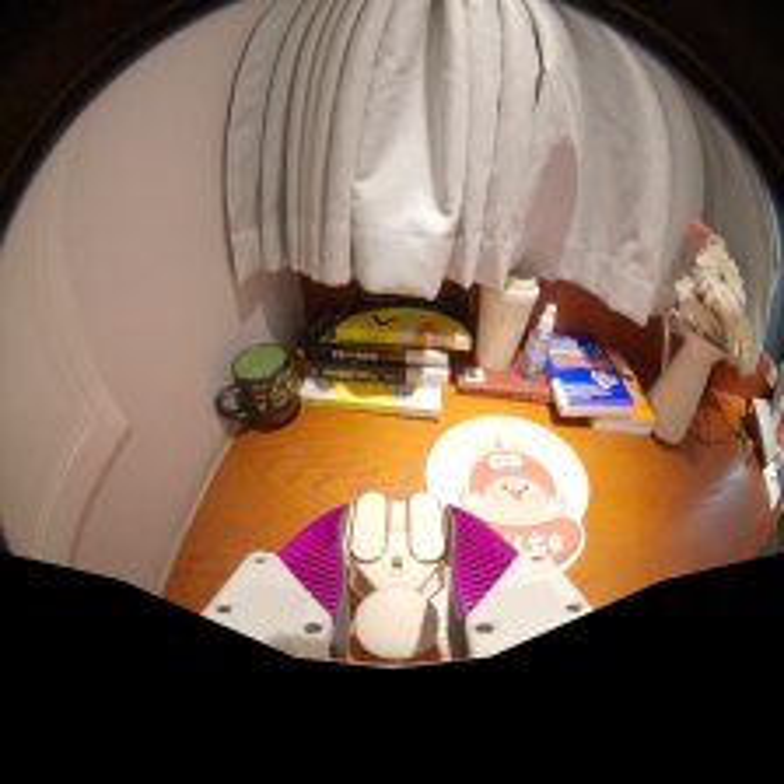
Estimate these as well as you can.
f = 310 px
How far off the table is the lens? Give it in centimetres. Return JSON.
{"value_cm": 32.7}
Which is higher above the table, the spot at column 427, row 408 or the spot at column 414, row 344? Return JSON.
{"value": "spot at column 414, row 344"}
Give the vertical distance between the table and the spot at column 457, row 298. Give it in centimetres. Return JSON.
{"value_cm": 9.4}
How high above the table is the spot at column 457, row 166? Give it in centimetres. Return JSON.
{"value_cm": 33.5}
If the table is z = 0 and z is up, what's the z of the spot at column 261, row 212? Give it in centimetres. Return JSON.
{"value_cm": 28.2}
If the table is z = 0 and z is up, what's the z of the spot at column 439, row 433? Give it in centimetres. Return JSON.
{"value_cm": 0.0}
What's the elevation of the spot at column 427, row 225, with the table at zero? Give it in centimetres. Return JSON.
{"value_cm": 26.8}
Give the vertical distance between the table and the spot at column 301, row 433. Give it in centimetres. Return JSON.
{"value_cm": 0.0}
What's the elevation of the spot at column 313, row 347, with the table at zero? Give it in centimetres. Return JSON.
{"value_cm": 6.6}
